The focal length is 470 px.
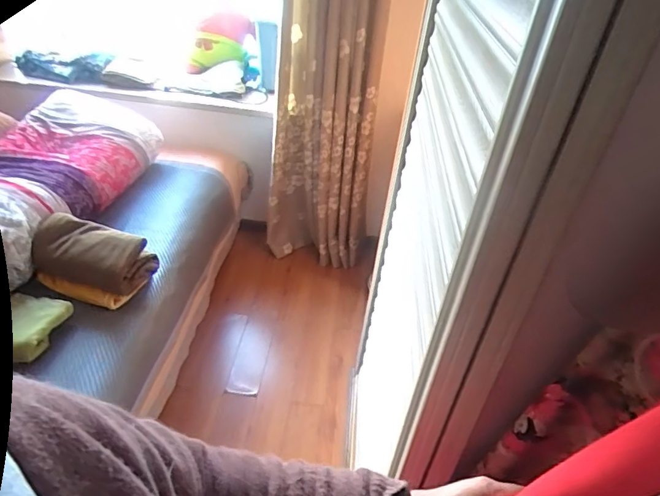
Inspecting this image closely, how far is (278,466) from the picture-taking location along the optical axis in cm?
44.1

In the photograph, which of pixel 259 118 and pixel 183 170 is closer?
pixel 183 170

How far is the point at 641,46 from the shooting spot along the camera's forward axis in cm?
32.2

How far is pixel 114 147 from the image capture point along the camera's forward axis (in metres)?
1.800

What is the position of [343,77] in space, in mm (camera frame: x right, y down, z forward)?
(52, -680, 1863)

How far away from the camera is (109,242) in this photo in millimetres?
1365

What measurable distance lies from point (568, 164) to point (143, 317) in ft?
4.293

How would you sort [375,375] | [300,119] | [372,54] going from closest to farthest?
[375,375] < [372,54] < [300,119]

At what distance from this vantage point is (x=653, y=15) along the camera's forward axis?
31.2 cm

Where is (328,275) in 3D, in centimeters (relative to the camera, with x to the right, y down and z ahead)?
(-0.8, 13.8, 235.9)

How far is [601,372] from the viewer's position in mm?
462

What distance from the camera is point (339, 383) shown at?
5.816 ft

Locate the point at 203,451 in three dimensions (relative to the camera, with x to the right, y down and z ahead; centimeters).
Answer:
(-11.4, 18.4, 42.3)

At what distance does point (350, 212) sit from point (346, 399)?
893 mm

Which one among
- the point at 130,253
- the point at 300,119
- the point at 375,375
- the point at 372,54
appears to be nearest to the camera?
the point at 130,253

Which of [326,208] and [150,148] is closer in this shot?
[150,148]

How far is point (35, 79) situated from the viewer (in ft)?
7.436

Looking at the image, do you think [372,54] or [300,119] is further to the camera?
[300,119]

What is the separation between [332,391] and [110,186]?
110.5cm

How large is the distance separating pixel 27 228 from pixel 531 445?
1372 millimetres

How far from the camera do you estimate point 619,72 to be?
331 mm

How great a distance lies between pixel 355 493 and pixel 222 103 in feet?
6.891

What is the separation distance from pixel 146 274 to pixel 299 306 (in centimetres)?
93.4
